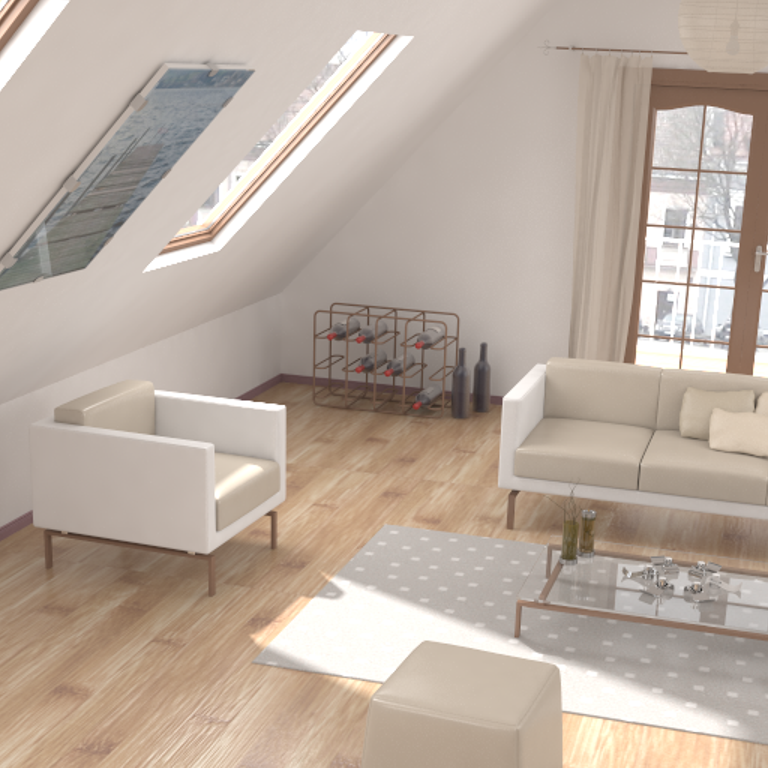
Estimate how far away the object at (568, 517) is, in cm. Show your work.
Edges: (572, 481), (570, 564)
Real span ≈ 32.8 cm
Span in pixels = √((572 - 570)² + (564 - 481)²) = 83 px
Focal length ≈ 1330 px
Distance = focal length · real span / span in pixels = 1330 · 32.8 / 83 = 525.6 cm
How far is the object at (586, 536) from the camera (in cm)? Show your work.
Edges: (589, 509), (585, 558)
Real span ≈ 20.3 cm
Span in pixels = √((589 - 585)² + (558 - 509)²) = 49 px
Distance = focal length · real span / span in pixels = 1330 · 20.3 / 49 = 551.0 cm
